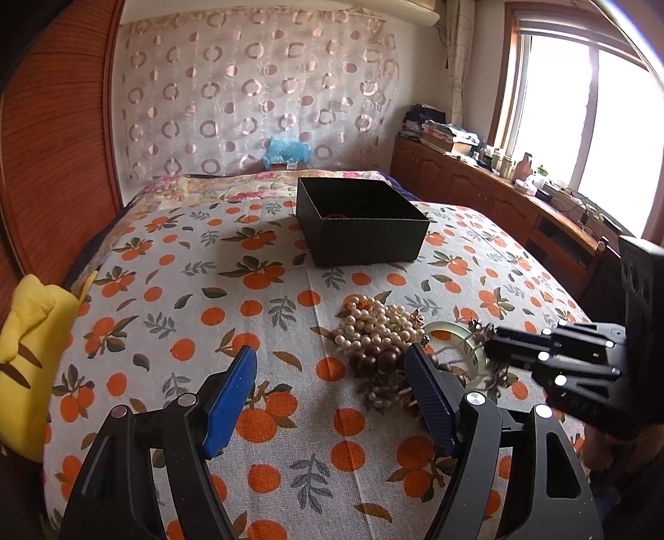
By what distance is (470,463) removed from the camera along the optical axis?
0.147 feet

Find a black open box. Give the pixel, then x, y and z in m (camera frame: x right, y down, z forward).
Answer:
(361, 224), at (0.029, -0.056, 0.244)

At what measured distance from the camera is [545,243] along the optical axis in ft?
3.181

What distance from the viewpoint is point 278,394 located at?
0.159 m

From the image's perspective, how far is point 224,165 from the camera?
178.6 cm

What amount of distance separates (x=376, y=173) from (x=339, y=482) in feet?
5.305

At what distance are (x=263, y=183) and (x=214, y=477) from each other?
1.316 metres

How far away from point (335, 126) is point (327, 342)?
2127 mm

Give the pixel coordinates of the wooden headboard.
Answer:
(50,146)

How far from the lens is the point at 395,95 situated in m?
1.754

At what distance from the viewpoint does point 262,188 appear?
1.184 m

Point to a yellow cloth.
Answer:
[29,353]

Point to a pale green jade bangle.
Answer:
(459, 332)

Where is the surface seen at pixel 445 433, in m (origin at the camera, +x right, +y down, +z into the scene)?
(0.037, 0.048, 0.066)

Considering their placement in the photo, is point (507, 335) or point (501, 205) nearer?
point (507, 335)

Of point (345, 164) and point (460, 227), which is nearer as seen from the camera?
point (460, 227)

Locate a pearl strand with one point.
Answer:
(376, 322)

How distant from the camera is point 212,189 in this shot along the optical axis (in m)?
1.138

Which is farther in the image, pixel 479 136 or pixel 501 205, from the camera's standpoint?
pixel 479 136

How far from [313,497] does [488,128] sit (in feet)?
7.548

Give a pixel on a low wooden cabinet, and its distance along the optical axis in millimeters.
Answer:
(498, 200), 1217 millimeters

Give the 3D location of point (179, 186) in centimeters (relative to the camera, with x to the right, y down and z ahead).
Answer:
(-78.6, -49.6, 108.2)

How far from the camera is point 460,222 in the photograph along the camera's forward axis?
425mm
